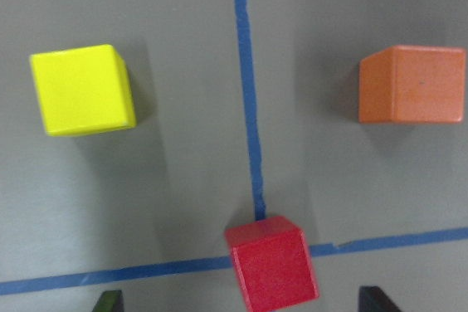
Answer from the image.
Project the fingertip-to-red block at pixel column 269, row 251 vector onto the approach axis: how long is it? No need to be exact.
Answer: Around 9 cm.
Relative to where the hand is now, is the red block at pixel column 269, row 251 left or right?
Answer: Right.
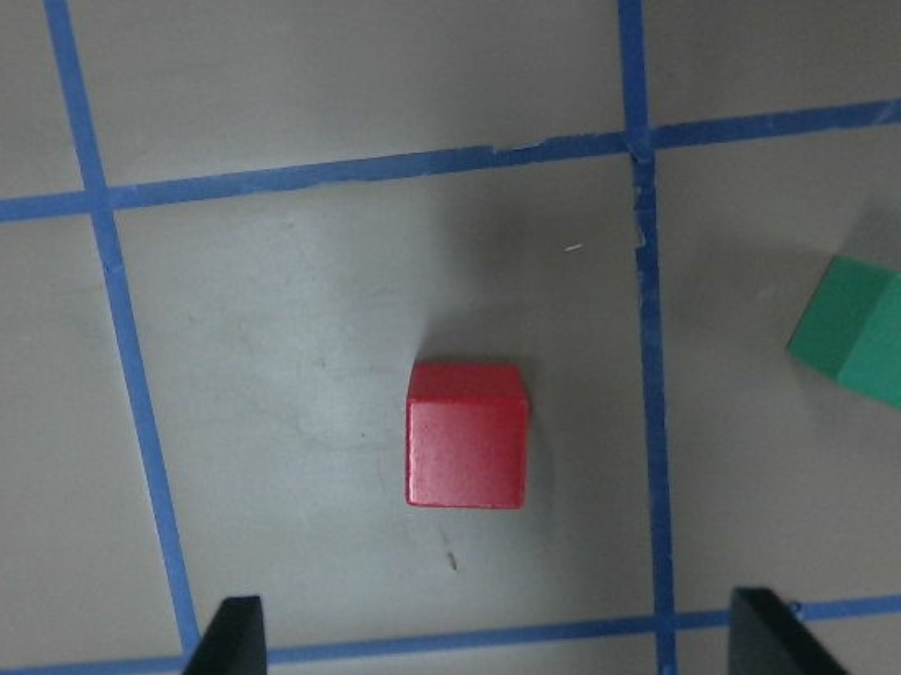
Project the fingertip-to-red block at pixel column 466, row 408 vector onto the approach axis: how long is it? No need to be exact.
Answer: Around 15 cm.
